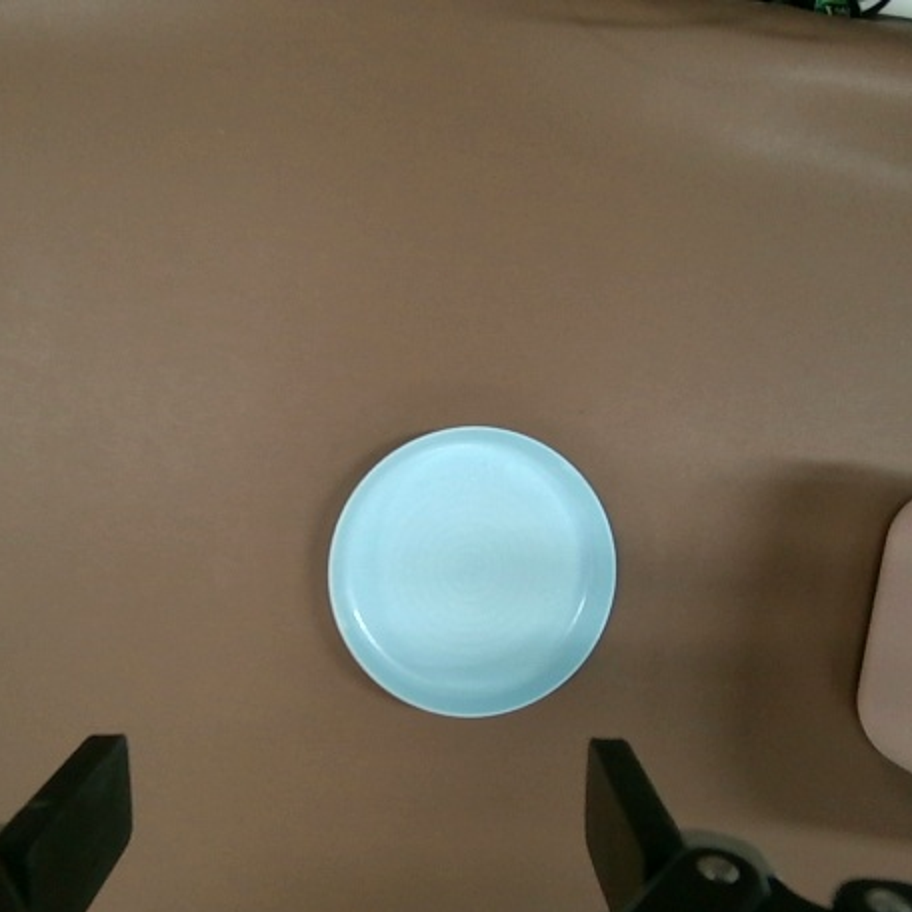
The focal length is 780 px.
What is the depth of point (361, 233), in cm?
50.4
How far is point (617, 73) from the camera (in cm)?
52.2
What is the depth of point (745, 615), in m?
0.54
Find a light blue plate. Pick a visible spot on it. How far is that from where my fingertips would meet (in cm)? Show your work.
Where the fingertips would meet: pixel (357, 781), depth ≈ 16.4 cm
Light blue plate: pixel (473, 561), depth ≈ 50.9 cm
Forward = object depth − fingertip depth = 50.9 − 16.4 = 34.5 cm
Right of the fingertips ≈ 5.4 cm
Down from the fingertips ≈ -1.5 cm
Distance = √(forward² + right² + down²) = √(34.5² + 5.4² + (-1.5)²) = 35.0 cm
